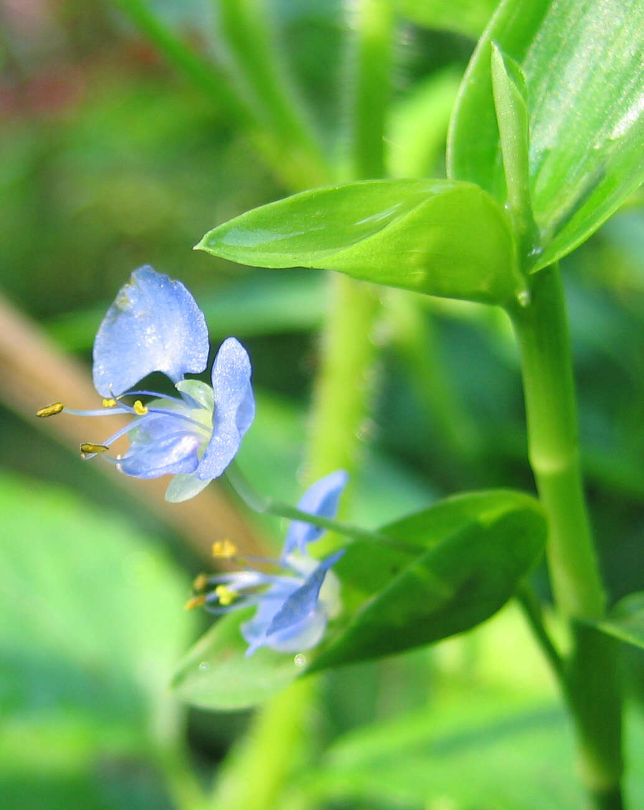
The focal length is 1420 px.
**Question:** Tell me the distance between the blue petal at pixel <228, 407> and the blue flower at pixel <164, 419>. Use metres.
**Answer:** approx. 0.010 metres

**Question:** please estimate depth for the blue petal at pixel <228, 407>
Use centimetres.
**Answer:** approx. 10.6 centimetres

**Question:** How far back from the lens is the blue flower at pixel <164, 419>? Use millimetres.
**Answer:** approx. 114 millimetres

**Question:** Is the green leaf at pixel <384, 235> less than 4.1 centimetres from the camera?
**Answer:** no

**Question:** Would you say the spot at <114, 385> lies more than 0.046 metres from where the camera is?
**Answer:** yes

